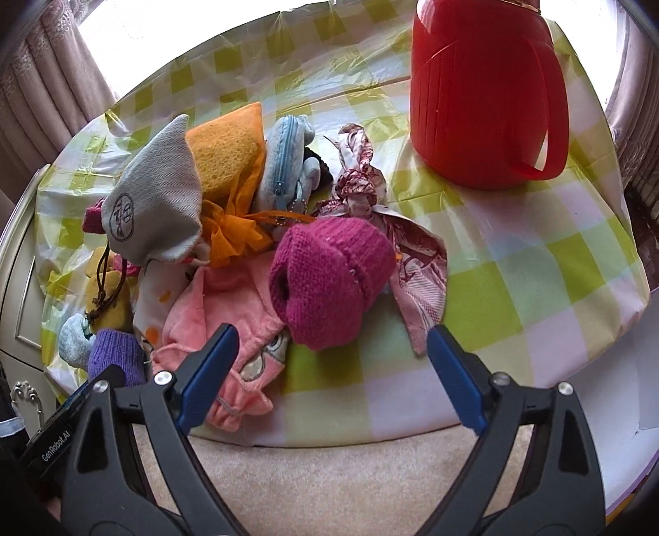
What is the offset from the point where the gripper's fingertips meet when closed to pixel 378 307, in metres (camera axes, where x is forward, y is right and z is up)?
(0.036, 0.029, 0.003)

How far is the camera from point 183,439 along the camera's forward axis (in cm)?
4.6

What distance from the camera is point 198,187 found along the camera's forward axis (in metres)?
0.15

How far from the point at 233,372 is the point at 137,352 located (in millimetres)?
129

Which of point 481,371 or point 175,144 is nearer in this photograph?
point 481,371

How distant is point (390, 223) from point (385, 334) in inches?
3.02

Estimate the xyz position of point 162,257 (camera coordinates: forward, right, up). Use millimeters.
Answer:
(139, -111, -1)

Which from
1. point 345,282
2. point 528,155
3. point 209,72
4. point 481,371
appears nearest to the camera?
point 481,371

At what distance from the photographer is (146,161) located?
0.412 feet

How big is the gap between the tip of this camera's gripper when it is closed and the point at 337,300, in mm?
20

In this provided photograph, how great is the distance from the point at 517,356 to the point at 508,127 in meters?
0.16

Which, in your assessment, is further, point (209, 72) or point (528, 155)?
point (209, 72)

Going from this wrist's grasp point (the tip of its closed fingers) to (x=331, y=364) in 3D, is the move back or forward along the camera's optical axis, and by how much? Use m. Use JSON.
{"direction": "forward", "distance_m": 0.024}

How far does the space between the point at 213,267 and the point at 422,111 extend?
0.672 ft

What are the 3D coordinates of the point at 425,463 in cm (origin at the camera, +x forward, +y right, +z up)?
(9.3, 4.8, -10.9)

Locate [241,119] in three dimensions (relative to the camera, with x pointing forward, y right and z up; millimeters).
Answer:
(186, -79, 118)

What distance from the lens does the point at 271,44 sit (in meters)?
0.36

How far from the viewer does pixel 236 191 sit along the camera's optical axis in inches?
6.83

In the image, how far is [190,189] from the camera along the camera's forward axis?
14.1cm

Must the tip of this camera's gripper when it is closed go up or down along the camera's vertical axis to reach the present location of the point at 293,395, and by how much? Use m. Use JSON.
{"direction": "down", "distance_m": 0.054}

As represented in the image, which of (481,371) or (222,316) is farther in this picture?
(222,316)

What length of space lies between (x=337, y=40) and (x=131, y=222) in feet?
1.55

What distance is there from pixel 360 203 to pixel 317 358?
108 mm

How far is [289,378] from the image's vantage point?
153 mm

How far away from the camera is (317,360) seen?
0.16 m

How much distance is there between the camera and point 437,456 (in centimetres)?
9.6

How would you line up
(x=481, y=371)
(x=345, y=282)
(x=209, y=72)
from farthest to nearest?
(x=209, y=72), (x=345, y=282), (x=481, y=371)
